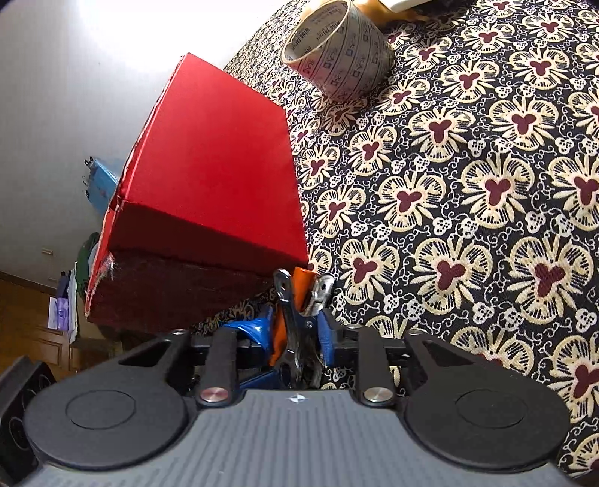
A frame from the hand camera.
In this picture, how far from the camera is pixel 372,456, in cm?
3.9 cm
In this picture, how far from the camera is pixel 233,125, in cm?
19.4 cm
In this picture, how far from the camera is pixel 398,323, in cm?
14.1 cm
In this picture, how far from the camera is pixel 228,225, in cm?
15.1 cm
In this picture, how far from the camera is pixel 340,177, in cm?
19.6 cm
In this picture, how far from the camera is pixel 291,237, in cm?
19.0 cm
